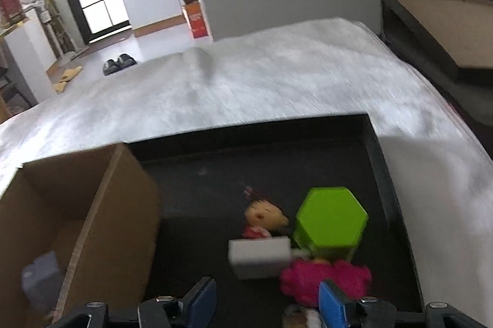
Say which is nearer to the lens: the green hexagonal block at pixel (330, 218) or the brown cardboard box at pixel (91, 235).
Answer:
It looks like the brown cardboard box is nearer.
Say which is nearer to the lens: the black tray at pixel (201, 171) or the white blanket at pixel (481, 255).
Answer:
It looks like the white blanket is nearer.
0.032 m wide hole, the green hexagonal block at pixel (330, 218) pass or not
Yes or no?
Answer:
No
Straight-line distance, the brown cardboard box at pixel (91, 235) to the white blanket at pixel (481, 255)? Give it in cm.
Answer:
They're about 31.2 cm apart.
